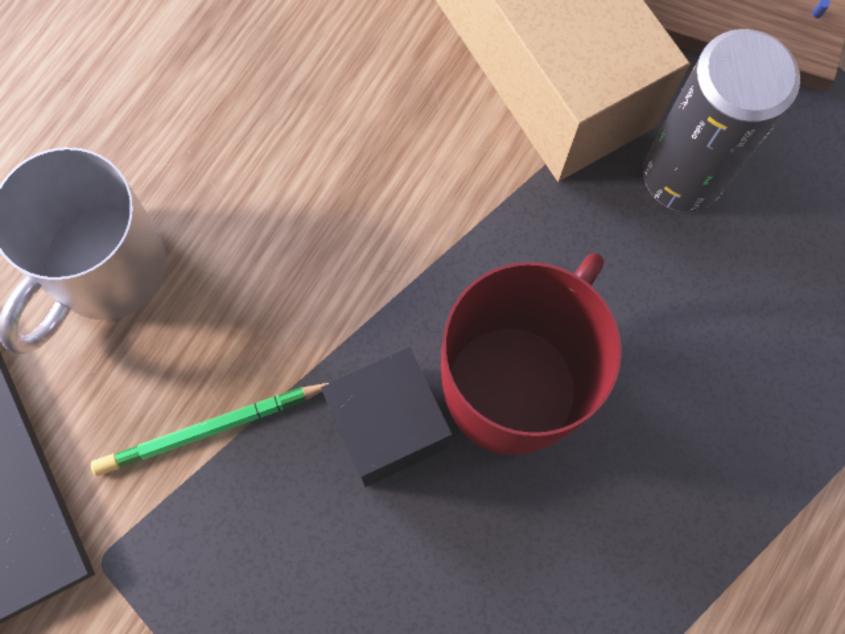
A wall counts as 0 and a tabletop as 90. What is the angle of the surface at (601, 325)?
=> 1 degree
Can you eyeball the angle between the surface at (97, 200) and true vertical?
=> 3 degrees
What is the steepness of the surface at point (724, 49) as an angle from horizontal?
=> 1 degree
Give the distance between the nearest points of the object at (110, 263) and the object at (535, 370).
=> 17.8 cm
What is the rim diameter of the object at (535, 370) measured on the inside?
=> 8.6 cm
